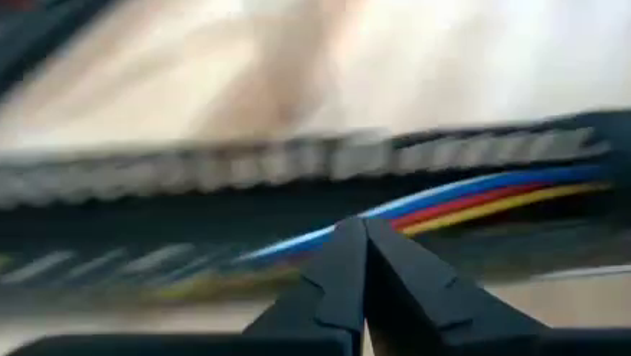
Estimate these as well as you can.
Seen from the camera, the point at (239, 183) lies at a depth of 20.0 centimetres.
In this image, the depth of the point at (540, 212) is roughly 18.6 centimetres.
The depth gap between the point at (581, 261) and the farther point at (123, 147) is 3.5 centimetres.
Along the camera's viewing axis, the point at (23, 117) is 22.9 centimetres out.
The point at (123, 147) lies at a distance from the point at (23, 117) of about 5.5 centimetres.
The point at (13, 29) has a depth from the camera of 23.4 centimetres.
